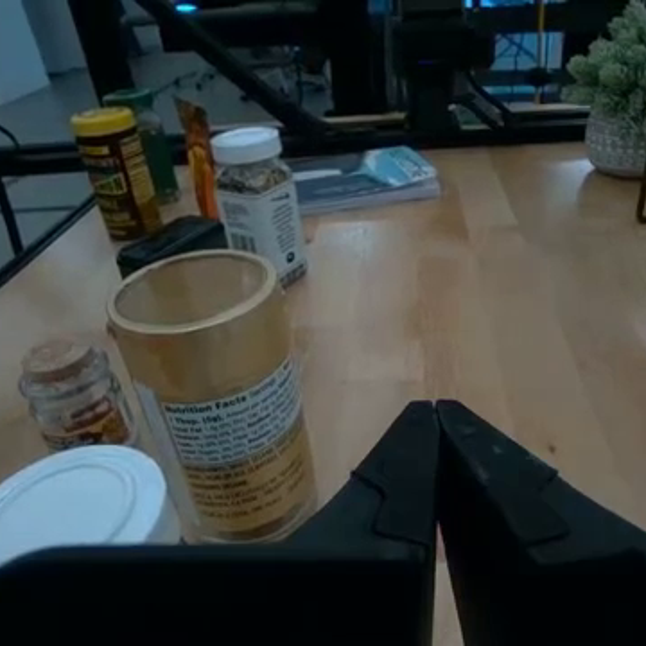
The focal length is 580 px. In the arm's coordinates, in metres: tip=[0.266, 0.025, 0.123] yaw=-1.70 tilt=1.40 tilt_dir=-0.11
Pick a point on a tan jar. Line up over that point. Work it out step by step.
Tan jar: at (210, 386)
Going straight down, the gripper lands: below the image
Offset right in the image: about -0.068 m
Offset up in the image: about 0.069 m
Image right, in the arm's axes = (cos(yaw), sin(yaw)) = (cos(-1.70), sin(-1.70)) = (-0.129, -0.992)
Image up, in the arm's axes = (-sin(yaw), cos(yaw)) = (0.992, -0.129)
Move = offset right * image right + offset up * image up = -0.068 * (-0.129, -0.992) + 0.069 * (0.992, -0.129) = (0.077, 0.059) m
Goal = tip + move = (0.266, 0.025) + (0.077, 0.059) = (0.343, 0.084) m
Length of the move = sqrt(0.077^2 + 0.059^2) = 0.097 m
Lined up already (within 0.02 m)? 0.097 >= 0.02, so no
